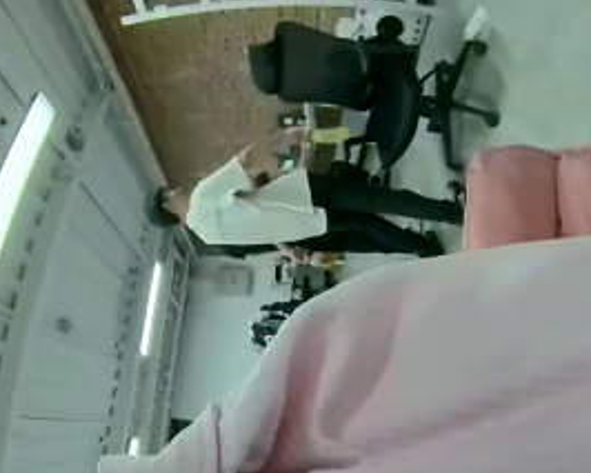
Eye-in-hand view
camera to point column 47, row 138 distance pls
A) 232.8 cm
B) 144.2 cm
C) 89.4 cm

A

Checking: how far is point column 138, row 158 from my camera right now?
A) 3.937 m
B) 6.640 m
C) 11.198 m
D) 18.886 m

A

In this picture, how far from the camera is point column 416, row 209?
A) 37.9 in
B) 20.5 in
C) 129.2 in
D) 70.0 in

D

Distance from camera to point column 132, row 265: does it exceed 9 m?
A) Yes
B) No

B

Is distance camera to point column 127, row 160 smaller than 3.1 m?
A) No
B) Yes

A

